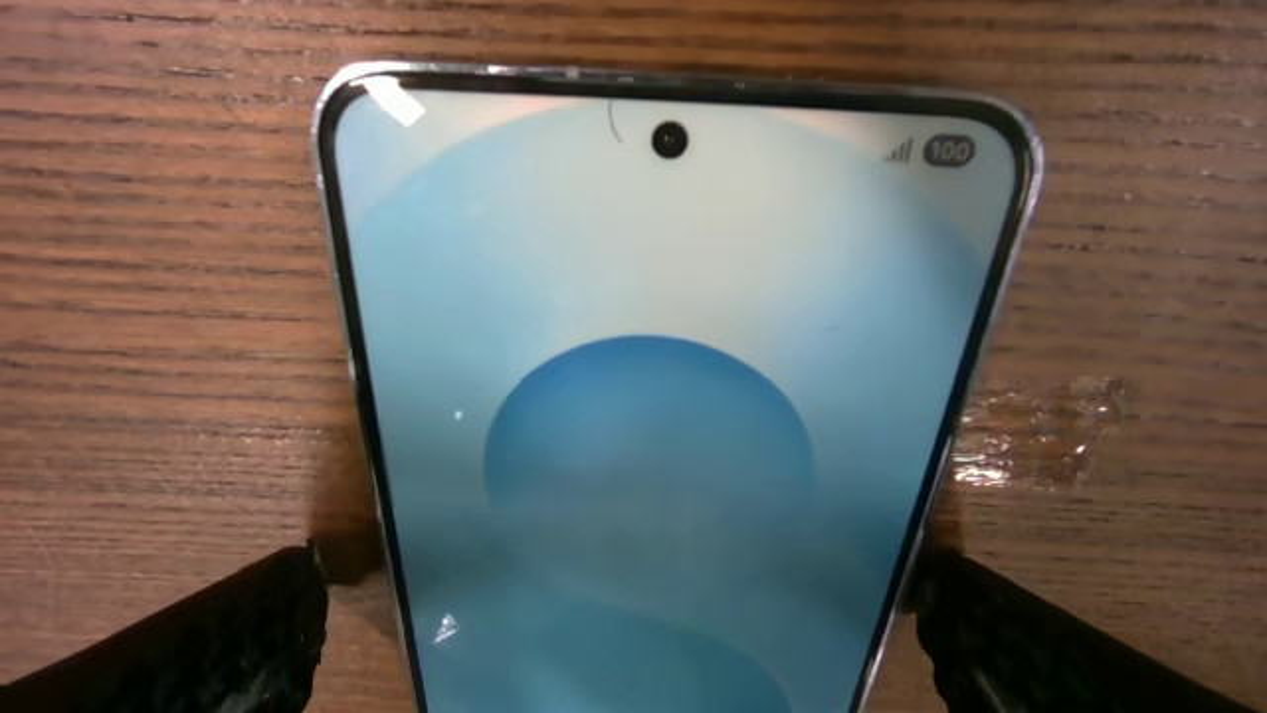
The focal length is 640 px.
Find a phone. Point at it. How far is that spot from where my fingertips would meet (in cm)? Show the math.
Where the fingertips would meet: pixel (628, 585), depth: about 9.5 cm
Phone: pixel (670, 266), depth: about 6.7 cm
Forward = object depth - fingertip depth = 6.7 - 9.5 = -2.8 cm
Right of the fingertips: about 0.5 cm
Down from the fingertips: about -4.3 cm
Straight-line distance = sqrt(forward^2 + right^2 + down^2) = sqrt((-2.8)^2 + 0.5^2 + (-4.3)^2) = 5.2 cm
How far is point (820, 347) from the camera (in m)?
0.071
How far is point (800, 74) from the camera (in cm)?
6.6
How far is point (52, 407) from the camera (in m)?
0.088
